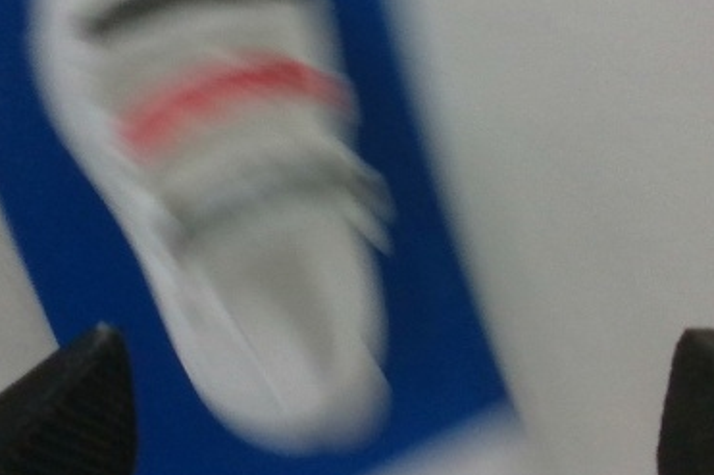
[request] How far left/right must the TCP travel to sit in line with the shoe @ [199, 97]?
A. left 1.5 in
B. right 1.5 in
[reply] A
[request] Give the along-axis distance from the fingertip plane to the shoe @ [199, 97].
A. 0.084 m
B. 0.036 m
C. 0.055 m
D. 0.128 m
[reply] A
